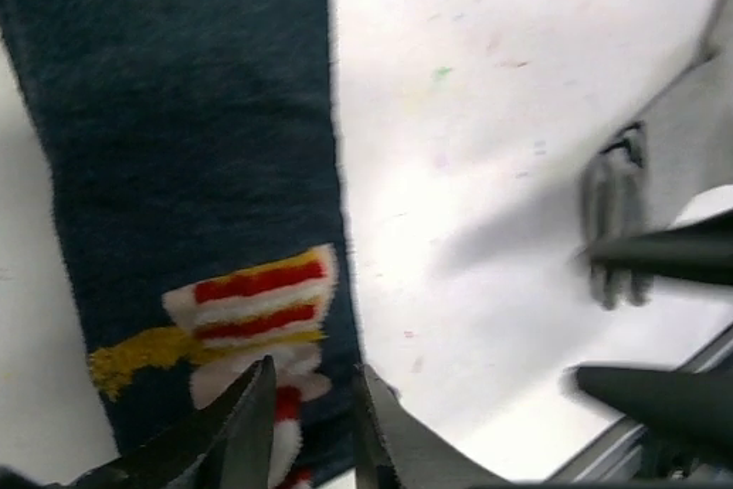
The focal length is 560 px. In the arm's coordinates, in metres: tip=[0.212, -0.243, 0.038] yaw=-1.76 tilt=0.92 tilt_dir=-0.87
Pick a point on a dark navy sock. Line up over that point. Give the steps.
Dark navy sock: pixel (180, 149)
Going straight down, the gripper lands at: (279, 360)
Offset right in the image ~ -0.028 m
Offset up in the image ~ 0.058 m
Image right, in the arm's axes = (cos(yaw), sin(yaw)) = (cos(-1.76), sin(-1.76)) = (-0.188, -0.982)
Image up, in the arm's axes = (-sin(yaw), cos(yaw)) = (0.982, -0.188)
Move = offset right * image right + offset up * image up = -0.028 * (-0.188, -0.982) + 0.058 * (0.982, -0.188) = (0.062, 0.017) m
Target = tip + move = (0.212, -0.243) + (0.062, 0.017) = (0.274, -0.226) m
Length of the move = sqrt(0.062**2 + 0.017**2) = 0.064 m
Lined up before moving (within 0.02 m)? 0.064 >= 0.02, so no
